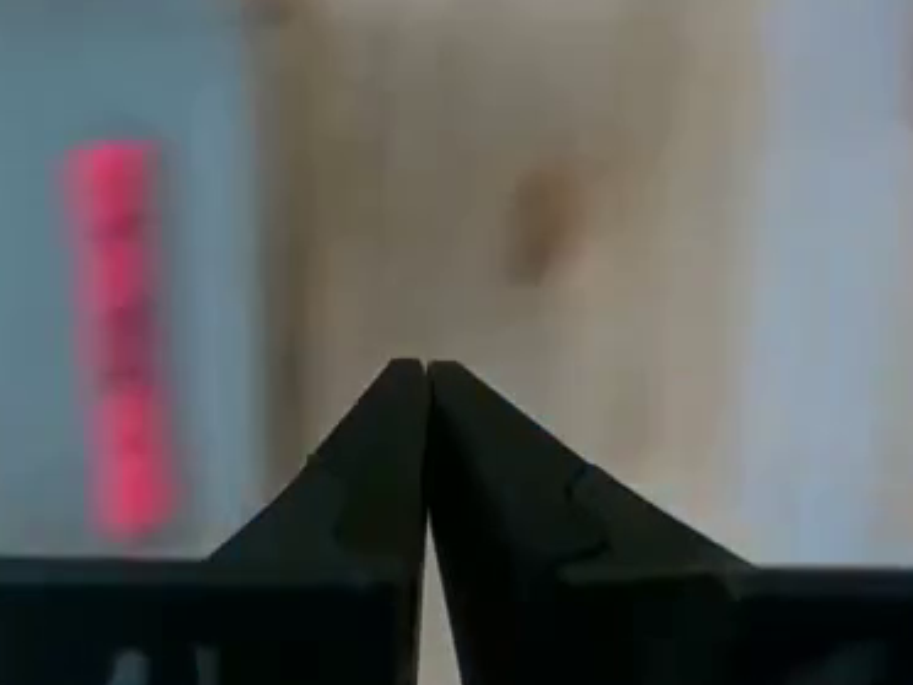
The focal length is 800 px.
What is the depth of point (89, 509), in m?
0.267
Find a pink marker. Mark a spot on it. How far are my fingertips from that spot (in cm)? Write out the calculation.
Where the fingertips would meet: at (438, 405), depth ~ 11.0 cm
Pink marker: at (119, 330), depth ~ 24.6 cm
Forward = object depth - fingertip depth = 24.6 - 11.0 = 13.6 cm
Right of the fingertips ~ -8.6 cm
Down from the fingertips ~ 0.1 cm
Straight-line distance = sqrt(forward**2 + right**2 + down**2) = sqrt(13.6**2 + (-8.6)**2 + 0.1**2) = 16.1 cm
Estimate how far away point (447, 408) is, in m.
0.089
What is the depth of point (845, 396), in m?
0.229
